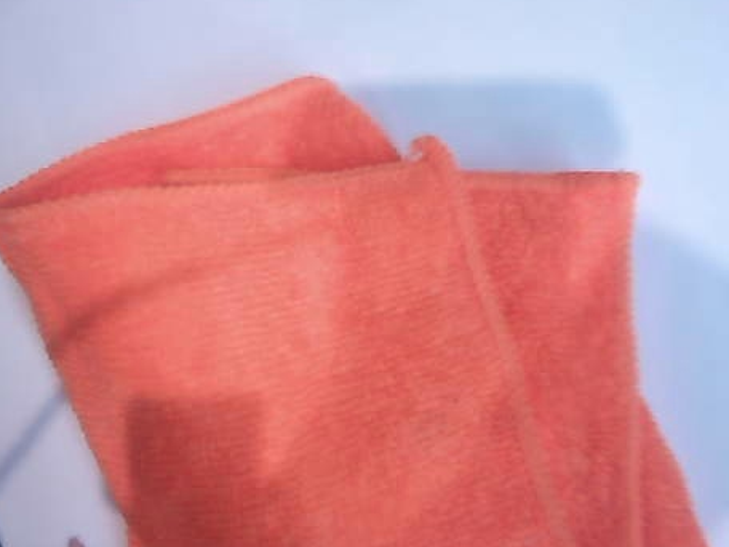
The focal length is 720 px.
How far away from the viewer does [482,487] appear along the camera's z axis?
18.1cm

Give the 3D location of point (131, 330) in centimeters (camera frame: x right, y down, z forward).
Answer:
(-5.1, 1.2, 15.8)

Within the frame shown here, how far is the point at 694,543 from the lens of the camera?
0.190 meters

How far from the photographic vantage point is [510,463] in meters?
0.184

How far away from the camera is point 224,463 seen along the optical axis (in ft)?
0.531

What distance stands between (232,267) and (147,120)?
7.6 centimetres

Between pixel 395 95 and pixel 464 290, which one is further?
pixel 395 95

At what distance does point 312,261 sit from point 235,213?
0.073 ft

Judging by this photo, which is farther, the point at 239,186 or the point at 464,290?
the point at 464,290

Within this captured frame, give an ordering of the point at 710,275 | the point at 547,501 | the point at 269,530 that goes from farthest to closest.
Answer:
the point at 710,275, the point at 547,501, the point at 269,530

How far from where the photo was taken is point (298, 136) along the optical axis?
0.195 metres

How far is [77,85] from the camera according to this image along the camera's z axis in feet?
0.710

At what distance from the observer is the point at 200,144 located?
0.192 meters

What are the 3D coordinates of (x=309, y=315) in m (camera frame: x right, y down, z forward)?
(-0.013, 0.010, 0.172)

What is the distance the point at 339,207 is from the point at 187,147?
0.149 feet

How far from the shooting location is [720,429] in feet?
0.677

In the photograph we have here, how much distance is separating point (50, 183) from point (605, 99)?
15.2cm

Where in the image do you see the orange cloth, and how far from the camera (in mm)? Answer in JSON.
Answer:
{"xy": [334, 391], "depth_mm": 173}
